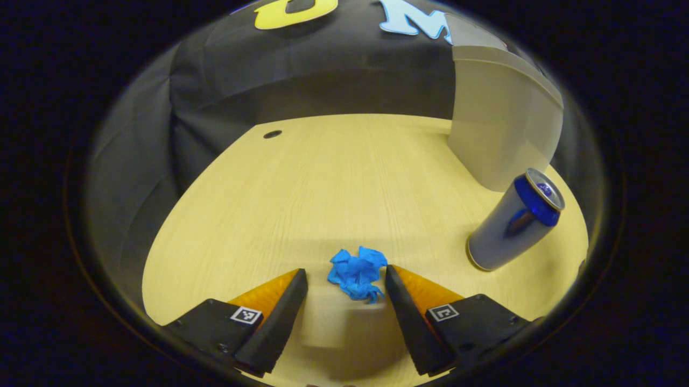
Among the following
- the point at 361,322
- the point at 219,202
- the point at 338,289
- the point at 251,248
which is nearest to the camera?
the point at 361,322

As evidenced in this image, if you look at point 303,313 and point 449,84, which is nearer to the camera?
point 303,313

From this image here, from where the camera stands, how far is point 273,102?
491mm

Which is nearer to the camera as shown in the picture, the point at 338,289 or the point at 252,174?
the point at 338,289

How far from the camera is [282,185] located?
0.897 ft

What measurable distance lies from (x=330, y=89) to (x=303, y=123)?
162 millimetres

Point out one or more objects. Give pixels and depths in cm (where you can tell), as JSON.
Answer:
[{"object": "bench", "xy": [301, 183], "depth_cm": 27.5}, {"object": "pop can", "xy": [511, 223]}, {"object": "crumpled paper", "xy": [356, 273], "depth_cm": 14.5}]

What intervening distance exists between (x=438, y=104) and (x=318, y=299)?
687 mm

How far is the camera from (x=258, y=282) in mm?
154

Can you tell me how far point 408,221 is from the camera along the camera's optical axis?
0.676 ft

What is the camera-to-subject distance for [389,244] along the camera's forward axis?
0.607ft

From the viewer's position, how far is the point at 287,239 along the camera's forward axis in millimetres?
197

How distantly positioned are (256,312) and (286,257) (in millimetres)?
116

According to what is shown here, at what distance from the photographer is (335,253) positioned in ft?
0.593

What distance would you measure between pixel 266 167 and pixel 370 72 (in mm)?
461

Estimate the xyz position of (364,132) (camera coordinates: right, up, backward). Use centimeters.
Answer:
(4.9, 19.1, -41.0)

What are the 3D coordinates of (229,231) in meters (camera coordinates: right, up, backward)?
(-0.170, -0.056, -0.206)

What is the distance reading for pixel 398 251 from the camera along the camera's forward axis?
0.177m
